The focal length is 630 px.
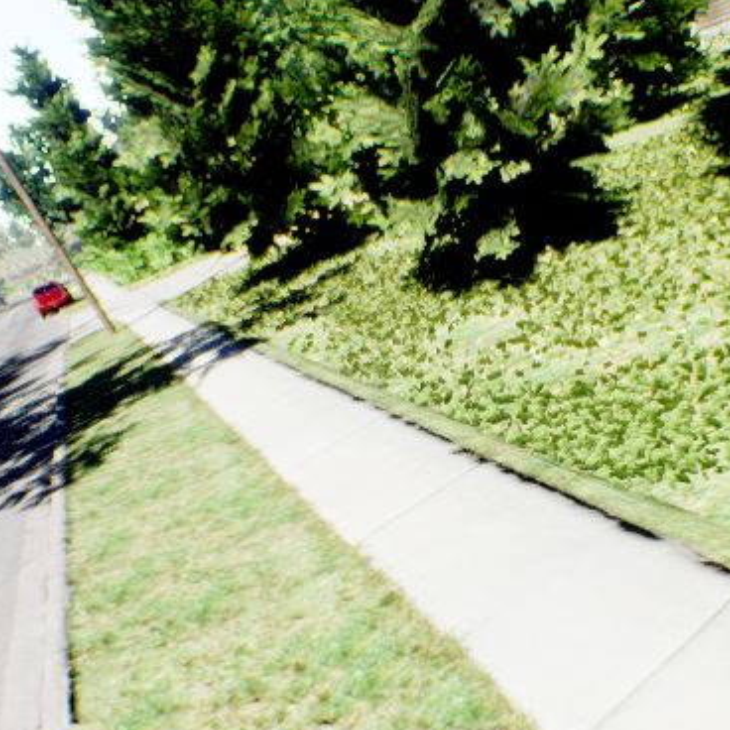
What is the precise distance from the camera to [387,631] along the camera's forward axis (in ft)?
10.8

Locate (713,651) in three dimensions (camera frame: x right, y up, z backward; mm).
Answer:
(1442, -1188, -2321)

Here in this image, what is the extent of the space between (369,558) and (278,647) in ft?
2.59

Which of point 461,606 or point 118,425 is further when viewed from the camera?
point 118,425

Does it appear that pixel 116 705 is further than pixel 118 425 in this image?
No

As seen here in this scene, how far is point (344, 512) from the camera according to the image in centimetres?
474

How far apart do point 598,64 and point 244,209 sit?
33.1 ft

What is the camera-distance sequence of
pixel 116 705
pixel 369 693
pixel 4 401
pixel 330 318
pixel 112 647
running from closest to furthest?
pixel 369 693 → pixel 116 705 → pixel 112 647 → pixel 330 318 → pixel 4 401

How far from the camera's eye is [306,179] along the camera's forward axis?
1694cm

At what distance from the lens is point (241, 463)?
257 inches

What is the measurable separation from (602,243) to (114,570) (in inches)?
291

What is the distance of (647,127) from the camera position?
17.7m

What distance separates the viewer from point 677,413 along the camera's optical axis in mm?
4131

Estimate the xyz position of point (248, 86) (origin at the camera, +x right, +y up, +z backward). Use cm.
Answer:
(-247, 614, -1606)

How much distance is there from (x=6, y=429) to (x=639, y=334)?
12.6 metres

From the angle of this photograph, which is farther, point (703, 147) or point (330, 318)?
point (703, 147)

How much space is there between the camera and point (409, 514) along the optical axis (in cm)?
432

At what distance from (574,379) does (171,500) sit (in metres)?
3.98

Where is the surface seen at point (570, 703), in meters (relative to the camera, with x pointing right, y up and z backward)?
(0.85, -1.42, -2.40)

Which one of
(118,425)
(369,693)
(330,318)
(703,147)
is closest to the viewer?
(369,693)

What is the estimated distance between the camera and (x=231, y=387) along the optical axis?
9411 mm

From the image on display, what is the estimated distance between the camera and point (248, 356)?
35.4 ft

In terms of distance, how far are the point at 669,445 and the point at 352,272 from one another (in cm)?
1111
